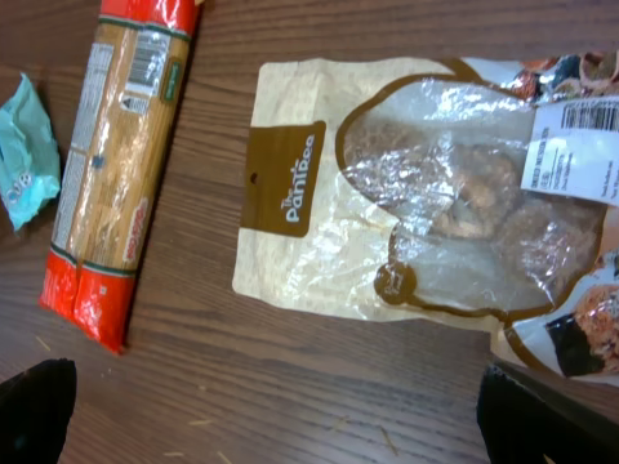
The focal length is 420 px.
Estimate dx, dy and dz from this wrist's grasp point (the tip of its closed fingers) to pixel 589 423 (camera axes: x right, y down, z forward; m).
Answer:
(0.052, -0.004, -0.026)

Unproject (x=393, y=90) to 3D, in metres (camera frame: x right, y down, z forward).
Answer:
(0.048, -0.080, 0.242)

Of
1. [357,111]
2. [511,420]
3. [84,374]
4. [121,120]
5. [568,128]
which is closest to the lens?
[511,420]

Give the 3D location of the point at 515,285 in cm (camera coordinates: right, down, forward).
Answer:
(9.4, 2.5, 20.0)

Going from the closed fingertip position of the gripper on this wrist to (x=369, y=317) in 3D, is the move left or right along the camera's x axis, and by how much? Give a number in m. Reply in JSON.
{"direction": "right", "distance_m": 0.041}

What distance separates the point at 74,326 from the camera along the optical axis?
353 mm

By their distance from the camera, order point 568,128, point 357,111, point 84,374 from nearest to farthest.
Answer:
1. point 568,128
2. point 357,111
3. point 84,374

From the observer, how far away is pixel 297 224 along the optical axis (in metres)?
0.251

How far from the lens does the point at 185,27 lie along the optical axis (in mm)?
294

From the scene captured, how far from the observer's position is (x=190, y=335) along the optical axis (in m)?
0.307

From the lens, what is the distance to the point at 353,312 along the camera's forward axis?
237mm

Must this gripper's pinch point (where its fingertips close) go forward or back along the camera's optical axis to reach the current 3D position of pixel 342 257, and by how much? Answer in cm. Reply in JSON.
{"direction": "forward", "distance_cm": 14.4}

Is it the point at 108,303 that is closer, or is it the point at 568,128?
the point at 568,128

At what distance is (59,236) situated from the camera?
1.023ft

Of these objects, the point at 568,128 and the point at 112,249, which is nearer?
the point at 568,128

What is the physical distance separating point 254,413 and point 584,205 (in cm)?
22.9

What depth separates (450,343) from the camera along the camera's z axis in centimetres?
24.1

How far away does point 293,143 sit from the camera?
0.859 feet

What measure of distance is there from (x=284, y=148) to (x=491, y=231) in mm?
130

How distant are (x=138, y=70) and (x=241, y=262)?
0.524 feet

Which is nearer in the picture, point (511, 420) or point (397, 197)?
point (511, 420)

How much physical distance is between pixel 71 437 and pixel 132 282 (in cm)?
16.5

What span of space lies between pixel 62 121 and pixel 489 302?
37.2 cm

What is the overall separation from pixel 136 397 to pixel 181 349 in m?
0.064

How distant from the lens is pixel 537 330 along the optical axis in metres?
0.193

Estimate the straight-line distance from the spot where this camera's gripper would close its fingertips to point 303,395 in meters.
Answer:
0.192

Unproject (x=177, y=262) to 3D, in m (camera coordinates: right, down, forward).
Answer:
(-0.101, 0.023, 0.312)
